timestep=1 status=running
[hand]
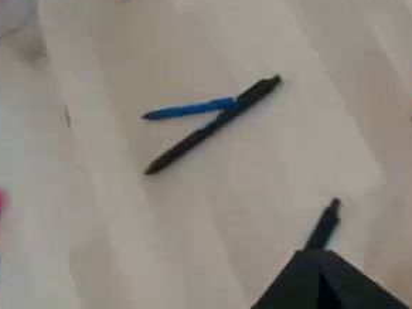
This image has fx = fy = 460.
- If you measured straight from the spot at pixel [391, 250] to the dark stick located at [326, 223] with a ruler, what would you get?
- 5.3 cm
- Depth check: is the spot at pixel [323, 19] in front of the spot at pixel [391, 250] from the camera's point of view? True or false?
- False
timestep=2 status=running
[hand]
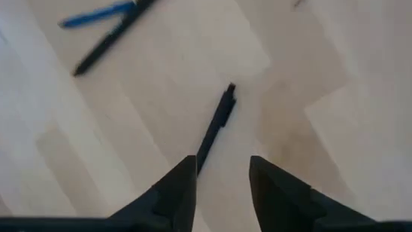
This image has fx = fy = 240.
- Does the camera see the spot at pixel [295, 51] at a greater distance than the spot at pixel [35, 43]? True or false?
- False
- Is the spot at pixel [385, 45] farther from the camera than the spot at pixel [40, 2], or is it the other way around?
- The spot at pixel [40, 2]
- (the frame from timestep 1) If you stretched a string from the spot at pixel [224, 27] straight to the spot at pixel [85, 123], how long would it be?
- 16.2 cm
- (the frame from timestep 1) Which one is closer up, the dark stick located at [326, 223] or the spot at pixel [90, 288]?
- The dark stick located at [326, 223]
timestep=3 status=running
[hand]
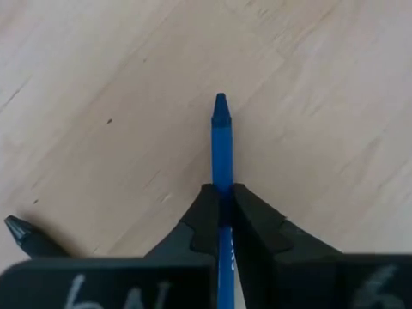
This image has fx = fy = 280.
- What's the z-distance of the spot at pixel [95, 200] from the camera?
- 11.3 cm
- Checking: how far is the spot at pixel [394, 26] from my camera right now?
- 10.8 cm
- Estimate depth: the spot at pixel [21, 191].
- 11.3 cm
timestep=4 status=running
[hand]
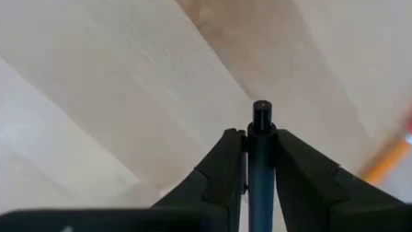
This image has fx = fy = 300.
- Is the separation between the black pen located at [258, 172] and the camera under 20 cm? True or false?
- True
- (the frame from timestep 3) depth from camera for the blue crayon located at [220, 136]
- 10.4 cm
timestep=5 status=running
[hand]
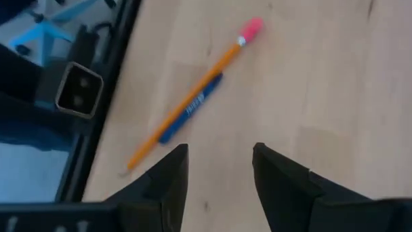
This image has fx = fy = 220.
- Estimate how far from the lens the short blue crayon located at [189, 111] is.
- 21.1 cm
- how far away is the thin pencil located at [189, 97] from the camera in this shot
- 21.3 cm
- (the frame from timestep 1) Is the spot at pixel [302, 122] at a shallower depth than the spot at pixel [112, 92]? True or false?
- True
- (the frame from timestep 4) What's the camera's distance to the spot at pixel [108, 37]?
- 15.8 cm
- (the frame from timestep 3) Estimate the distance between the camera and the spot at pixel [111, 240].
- 11.3 cm
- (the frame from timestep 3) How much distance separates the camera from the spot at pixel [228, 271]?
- 10.5 cm
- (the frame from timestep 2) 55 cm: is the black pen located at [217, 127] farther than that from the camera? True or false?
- False
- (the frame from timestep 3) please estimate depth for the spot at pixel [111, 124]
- 11.1 cm
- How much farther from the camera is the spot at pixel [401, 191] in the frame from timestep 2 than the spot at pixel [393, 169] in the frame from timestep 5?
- 4.4 cm
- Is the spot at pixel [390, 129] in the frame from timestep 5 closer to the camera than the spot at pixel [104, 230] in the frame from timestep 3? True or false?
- False
